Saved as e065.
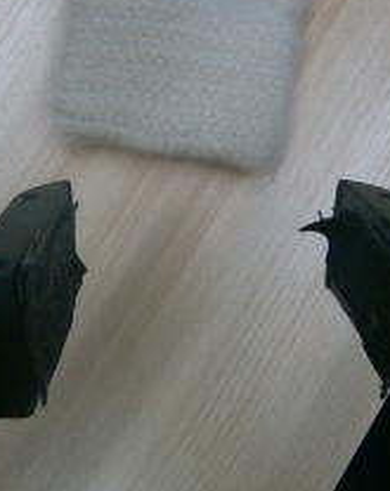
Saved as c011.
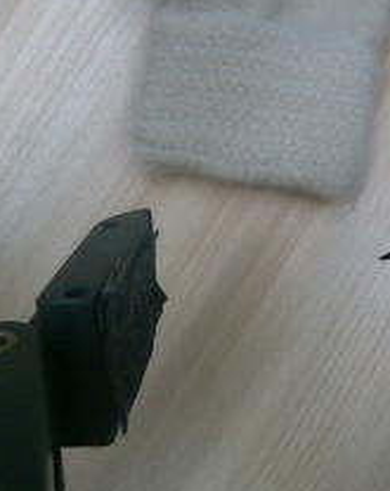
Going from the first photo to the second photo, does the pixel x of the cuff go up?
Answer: yes
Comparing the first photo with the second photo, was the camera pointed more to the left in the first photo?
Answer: no
